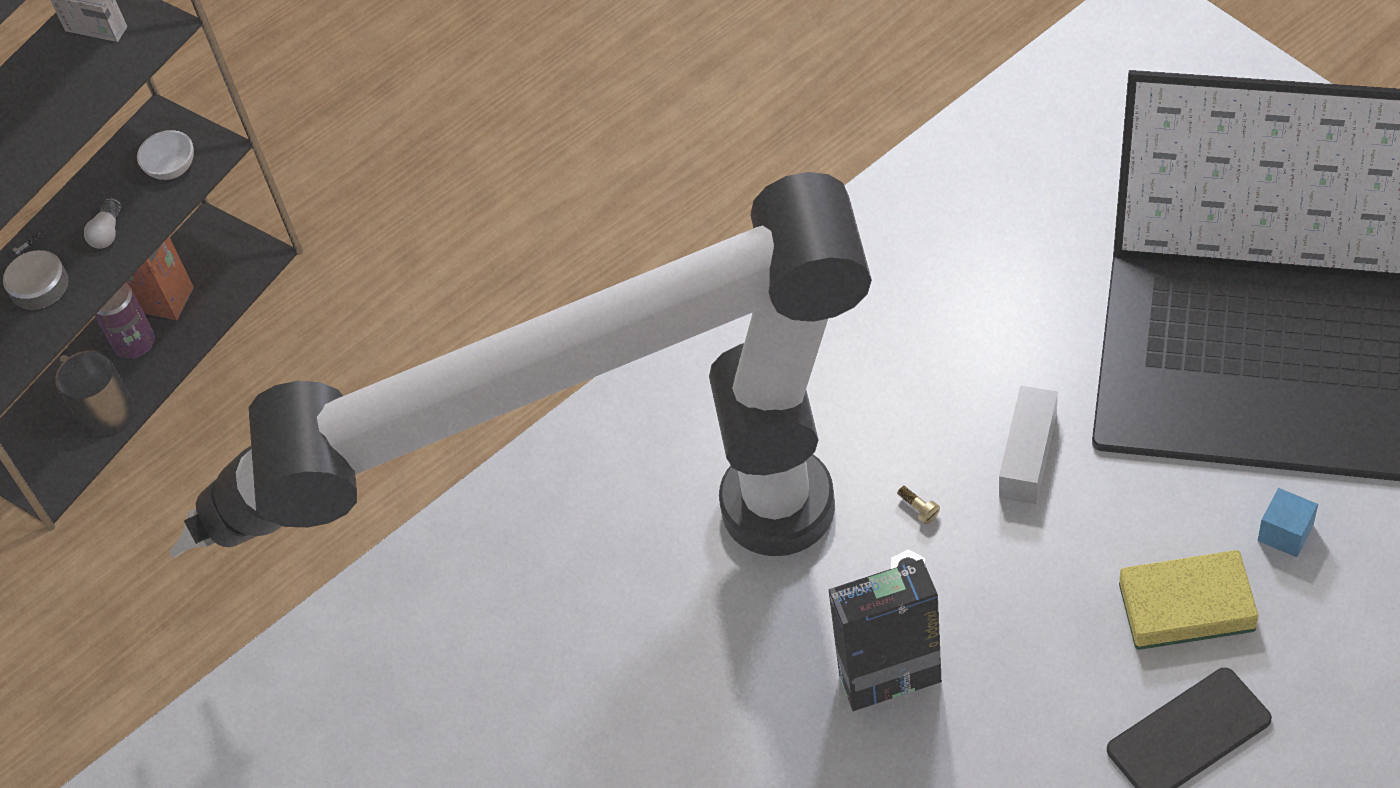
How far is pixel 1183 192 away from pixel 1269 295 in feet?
0.451

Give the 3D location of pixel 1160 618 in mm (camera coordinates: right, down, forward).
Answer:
(425, 207, 2126)

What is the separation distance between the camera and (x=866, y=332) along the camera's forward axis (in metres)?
2.376

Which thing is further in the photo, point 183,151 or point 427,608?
point 183,151

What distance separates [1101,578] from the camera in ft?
7.180

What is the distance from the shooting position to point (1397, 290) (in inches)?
91.34

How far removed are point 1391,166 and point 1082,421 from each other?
38.9 cm

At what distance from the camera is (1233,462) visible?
2.237m

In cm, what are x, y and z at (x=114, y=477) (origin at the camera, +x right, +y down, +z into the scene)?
(-86.4, 12.3, 339.9)

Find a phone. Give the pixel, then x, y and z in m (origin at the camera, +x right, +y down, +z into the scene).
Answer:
(1189, 732), at (0.442, 0.306, 2.083)

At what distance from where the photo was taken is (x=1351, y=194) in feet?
7.477

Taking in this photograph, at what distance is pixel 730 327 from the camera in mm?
2398

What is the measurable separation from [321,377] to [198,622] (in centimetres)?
43.1

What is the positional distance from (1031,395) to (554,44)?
67.83 inches

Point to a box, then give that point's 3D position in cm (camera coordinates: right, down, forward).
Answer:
(887, 634), at (16.6, 21.3, 203.7)

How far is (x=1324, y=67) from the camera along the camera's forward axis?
3.586 metres

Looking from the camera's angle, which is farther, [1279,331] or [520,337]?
[1279,331]

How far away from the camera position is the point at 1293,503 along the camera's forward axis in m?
2.166

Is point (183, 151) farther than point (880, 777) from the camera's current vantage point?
Yes
